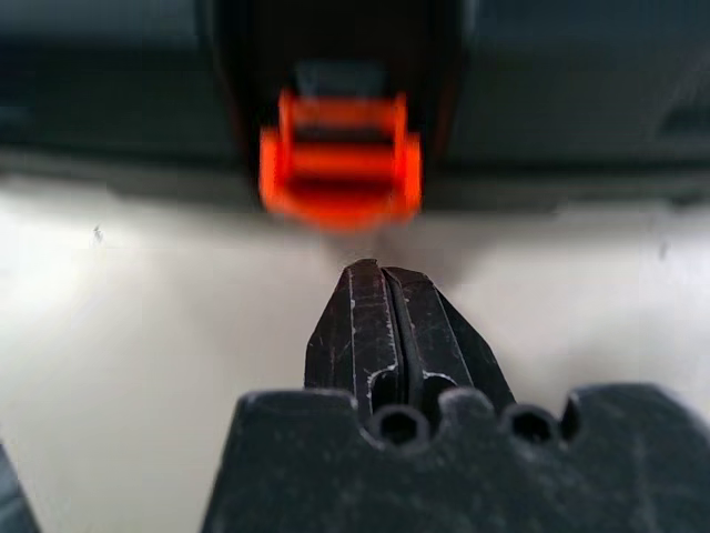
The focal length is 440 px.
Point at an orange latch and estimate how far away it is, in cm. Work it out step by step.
Position in the image: (326, 183)
Opposite edges: (261, 159), (420, 165)
Apparent span = √((420 - 261)² + (165 - 159)²) = 159 px
Actual span ≈ 2.8 cm
Distance from the camera = focal length · actual span / apparent span = 440 · 2.8 / 159 = 7.7 cm
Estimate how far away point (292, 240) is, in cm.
11.3
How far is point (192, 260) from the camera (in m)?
0.115
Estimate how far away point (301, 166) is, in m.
0.078
